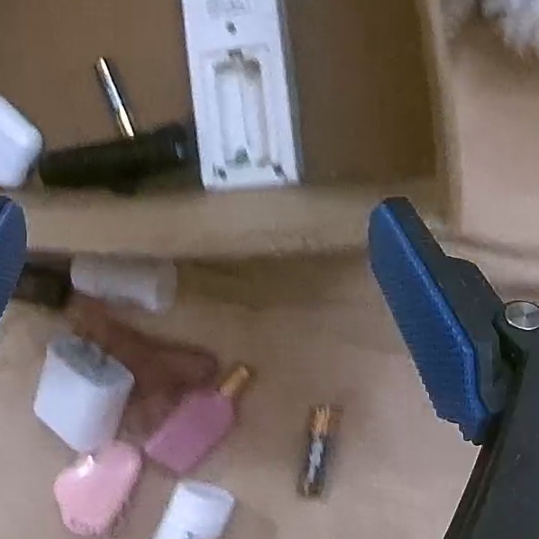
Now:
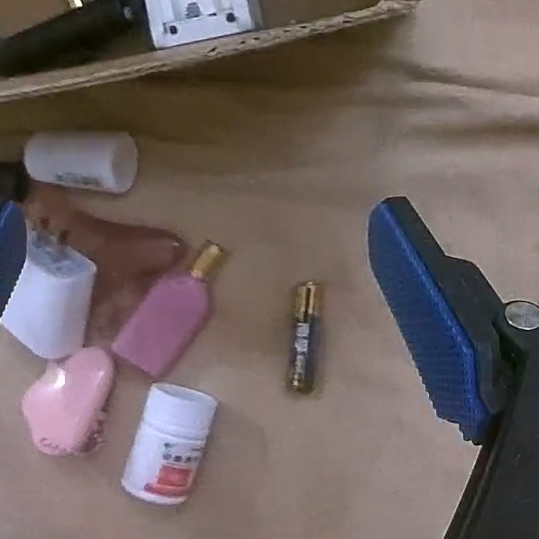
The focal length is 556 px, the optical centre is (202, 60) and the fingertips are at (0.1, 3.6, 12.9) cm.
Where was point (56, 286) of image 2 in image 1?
[98, 394]
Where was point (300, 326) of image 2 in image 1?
[315, 442]
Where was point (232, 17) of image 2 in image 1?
[279, 170]
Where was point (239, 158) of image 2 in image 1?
[272, 294]
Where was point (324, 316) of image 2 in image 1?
[337, 437]
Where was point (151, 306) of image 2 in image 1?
[182, 415]
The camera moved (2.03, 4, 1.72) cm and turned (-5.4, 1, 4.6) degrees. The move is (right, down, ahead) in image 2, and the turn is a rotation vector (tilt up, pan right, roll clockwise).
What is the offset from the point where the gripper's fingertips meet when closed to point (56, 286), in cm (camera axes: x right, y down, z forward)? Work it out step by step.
Match in image 1: (98, 394)
Lens distortion: large, but it mostly cancels out here
Without the rotation = (98, 394) rotated by (5.4, -1, -4.6) degrees = (117, 334)
Disparity in x = 117 − 56 = 61 px
Pixels from centre = 117 − 202 = -85 px
Depth = (focal length × move right − pixels from centre × move ahead) ÷ disparity = (556 × 2.03 − (-85) × 1.72) ÷ 61 = (1128.68 − (-146.2)) ÷ 61 = 1274.88 ÷ 61 = 20.9 cm
Right of the camera ≈ -6.0 cm
Down from the camera ≈ 9.3 cm
Offset = (right, down, depth) − fingertips = (-6.0, 9.3, 20.9) − (0.1, 3.6, 12.9) = (-6.1, 5.7, 8.0) cm
Between the fingers? no
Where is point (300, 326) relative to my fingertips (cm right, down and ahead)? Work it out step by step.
Match in image 1: (315, 442)
Lens distortion: too large to triangulate
Depth by eye ≈ 18.8 cm
Right of the camera ≈ 3.6 cm
Down from the camera ≈ 9.9 cm
Offset = (right, down, depth) − fingertips = (3.6, 9.9, 18.8) − (0.1, 3.6, 12.9) = (3.5, 6.3, 5.9) cm
Between the fingers? no
